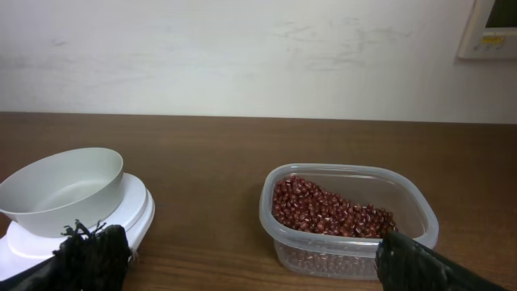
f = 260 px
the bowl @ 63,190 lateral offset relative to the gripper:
9.7 inches to the left
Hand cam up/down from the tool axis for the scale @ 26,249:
down
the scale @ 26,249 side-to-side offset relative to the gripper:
9.2 inches to the left
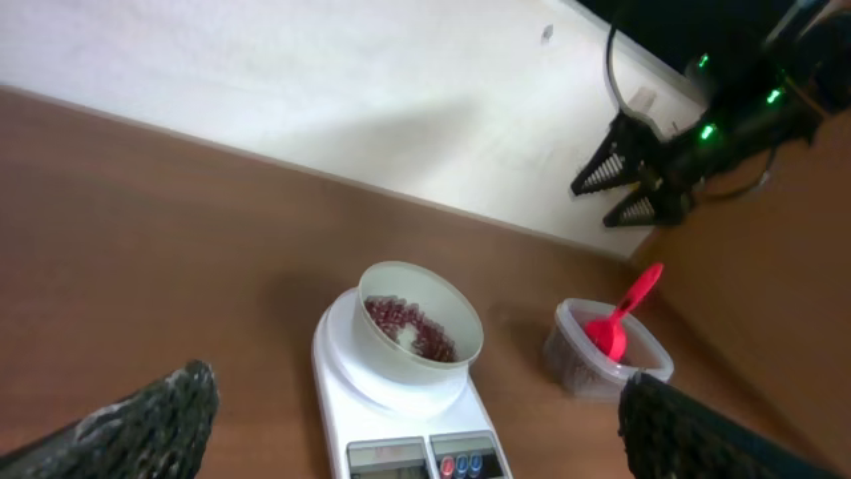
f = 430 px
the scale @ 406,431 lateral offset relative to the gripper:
0.6 inches to the left
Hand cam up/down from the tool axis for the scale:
down
